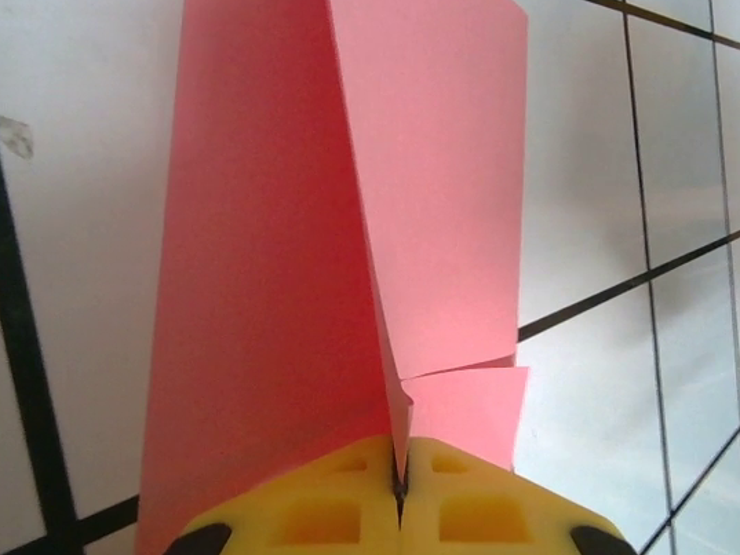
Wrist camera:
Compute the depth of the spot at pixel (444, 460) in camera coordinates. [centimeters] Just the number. 8
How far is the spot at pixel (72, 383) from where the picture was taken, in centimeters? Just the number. 8
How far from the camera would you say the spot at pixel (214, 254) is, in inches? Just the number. 4
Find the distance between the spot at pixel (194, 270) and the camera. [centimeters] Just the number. 9
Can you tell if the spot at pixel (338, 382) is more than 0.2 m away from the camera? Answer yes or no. No
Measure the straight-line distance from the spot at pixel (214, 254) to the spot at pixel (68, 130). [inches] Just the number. 1
